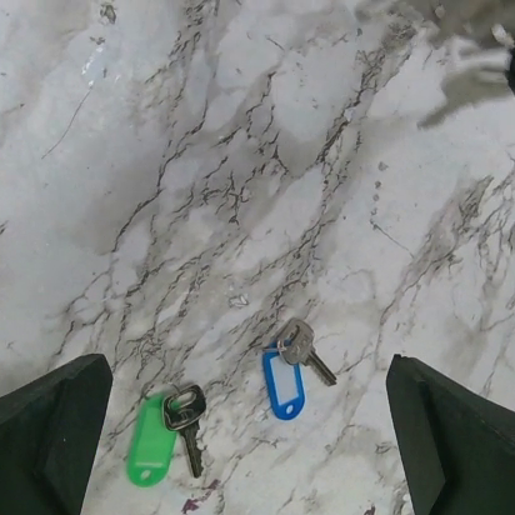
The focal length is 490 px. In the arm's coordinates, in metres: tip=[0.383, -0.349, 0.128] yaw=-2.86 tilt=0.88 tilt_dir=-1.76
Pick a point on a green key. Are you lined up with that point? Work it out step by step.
Green key: pixel (154, 438)
Going straight down, the gripper lands at: (152, 322)
Error right in the picture ≈ -0.001 m
Error up in the picture ≈ -0.059 m
Picture right, in the arm's axes = (cos(yaw), sin(yaw)) = (cos(-2.86), sin(-2.86)) = (-0.961, -0.278)
Picture up, in the arm's axes = (-sin(yaw), cos(yaw)) = (0.278, -0.961)
Move = error right * picture right + error up * picture up = -0.001 * (-0.961, -0.278) + (-0.059) * (0.278, -0.961) = (-0.015, 0.057) m
New position = tip + move = (0.383, -0.349) + (-0.015, 0.057) = (0.368, -0.292) m
Distance to move = sqrt((-0.015)^2 + 0.057^2) = 0.059 m
Lined up (within 0.02 m)? 0.059 >= 0.02, so no
